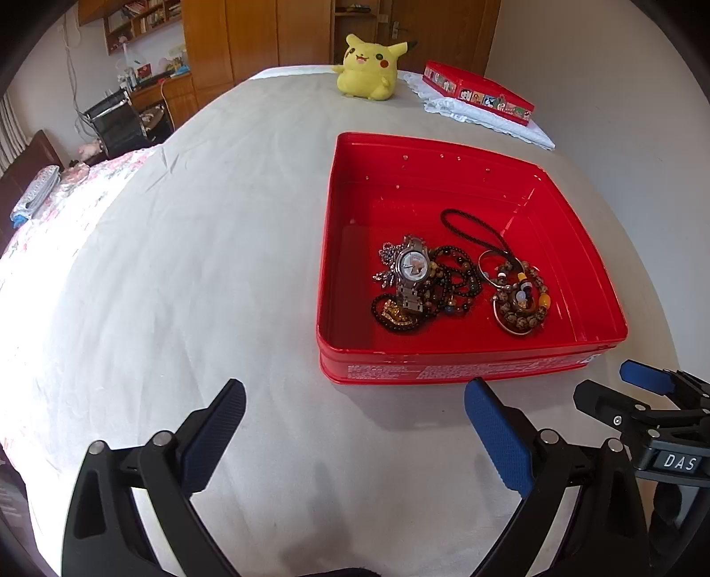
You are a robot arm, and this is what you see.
Looking at this photo, is the red tray near (444, 369) or the surface at (349, 341) farther from where the picture was taken?
=> surface at (349, 341)
Who's farther from the camera here, the surface at (510, 290) or the folded white cloth near (488, 122)?
=> folded white cloth near (488, 122)
What is the true 3D distance from the surface at (173, 439) to the flat red box near (477, 91)? In inches, please. Leave out the unit.
=> 28.5
How far does the flat red box near (477, 91) lie from the point of view of this shot? In inches, please. Leave out the unit.
=> 17.1
If I'm looking through this camera, how far away is the white sheet near (178, 266)? In inches, please. Leave out the unit.
=> 8.9
What's the camera's distance to the surface at (528, 112)? In inches, please. Leave out the unit.
=> 18.4
Estimate depth: the surface at (160, 152). In inches, please. Leave out the unit.
=> 13.8
